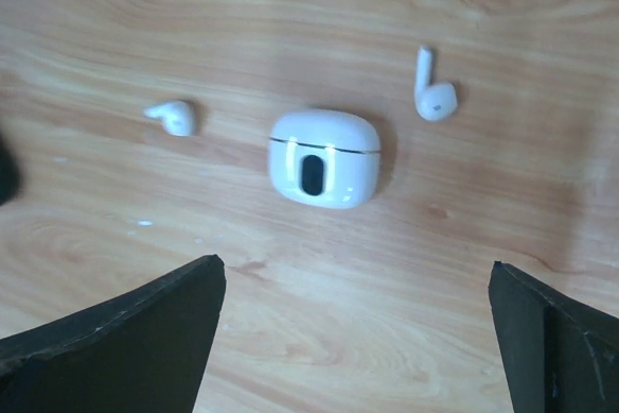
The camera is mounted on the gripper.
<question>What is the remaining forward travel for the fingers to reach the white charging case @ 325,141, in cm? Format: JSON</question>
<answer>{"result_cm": 7.2}</answer>
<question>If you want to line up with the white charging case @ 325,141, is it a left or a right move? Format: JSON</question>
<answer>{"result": "left"}</answer>
